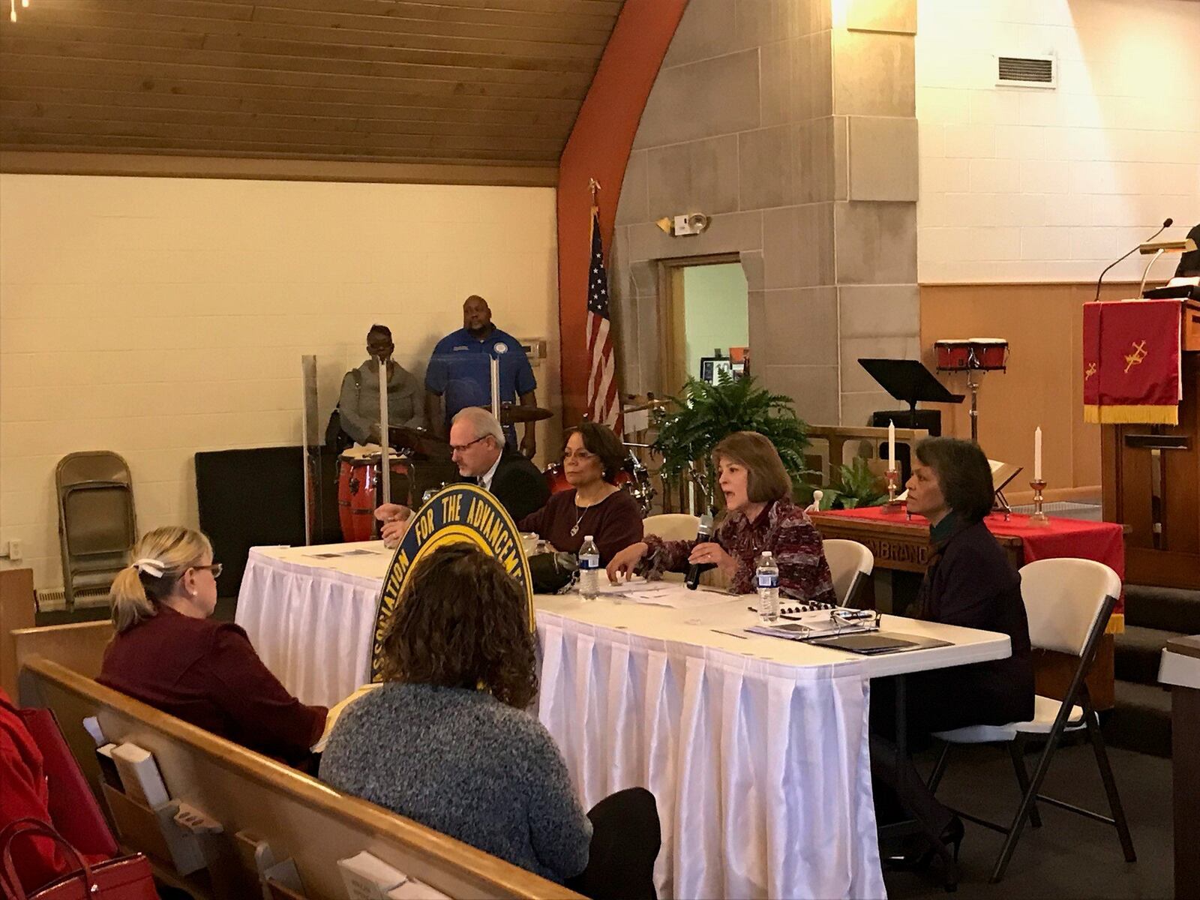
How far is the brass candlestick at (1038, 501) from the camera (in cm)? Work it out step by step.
Edges: (1038, 478), (1039, 524)
Actual span: about 16.9 cm
Span in the image = sqrt((1039 - 1038)^2 + (524 - 478)^2) = 46 px
Focal length: about 1460 px
Depth = focal length * actual span / span in the image = 1460 * 16.9 / 46 = 536.4 cm
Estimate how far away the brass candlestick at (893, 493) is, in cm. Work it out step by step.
Edges: (895, 470), (892, 513)
Actual span: about 17.6 cm
Span in the image = sqrt((895 - 892)^2 + (513 - 470)^2) = 43 px
Depth = focal length * actual span / span in the image = 1460 * 17.6 / 43 = 597.6 cm
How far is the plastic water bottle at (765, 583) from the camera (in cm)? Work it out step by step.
Edges: (767, 551), (768, 623)
Actual span: about 19.1 cm
Span in the image = sqrt((768 - 767)^2 + (623 - 551)^2) = 72 px
Depth = focal length * actual span / span in the image = 1460 * 19.1 / 72 = 387.3 cm
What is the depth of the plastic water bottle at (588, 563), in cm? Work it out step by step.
Edges: (588, 535), (590, 599)
Actual span: about 19.2 cm
Span in the image = sqrt((590 - 588)^2 + (599 - 535)^2) = 64 px
Depth = focal length * actual span / span in the image = 1460 * 19.2 / 64 = 438.0 cm
